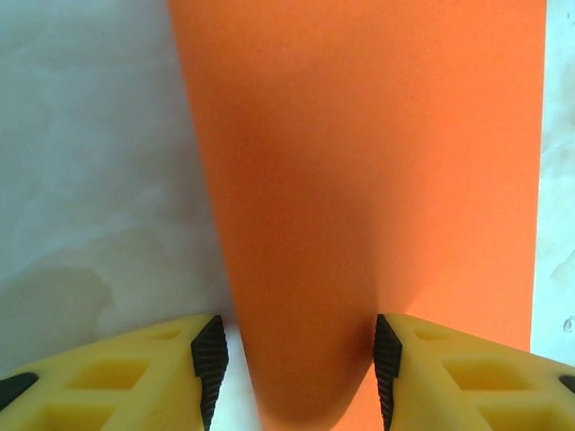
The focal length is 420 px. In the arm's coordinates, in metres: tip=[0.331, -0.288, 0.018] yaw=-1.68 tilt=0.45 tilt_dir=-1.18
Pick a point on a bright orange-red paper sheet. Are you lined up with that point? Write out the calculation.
Bright orange-red paper sheet: at (362, 55)
Going straight down, the gripper lands at: (296, 331)
Gap right in the image ≈ 0.015 m
Gap up in the image ≈ 0.059 m
Image right, in the arm's axes = (cos(yaw), sin(yaw)) = (cos(-1.68), sin(-1.68)) = (-0.109, -0.994)
Image up, in the arm's axes = (-sin(yaw), cos(yaw)) = (0.994, -0.109)
Move = gap right * image right + gap up * image up = 0.015 * (-0.109, -0.994) + 0.059 * (0.994, -0.109) = (0.057, -0.021) m
Target = tip + move = (0.331, -0.288) + (0.057, -0.021) = (0.388, -0.309) m
Distance to move = sqrt(0.057^2 + (-0.021)^2) = 0.061 m
Lined up (within 0.02 m)? 0.061 >= 0.02, so no
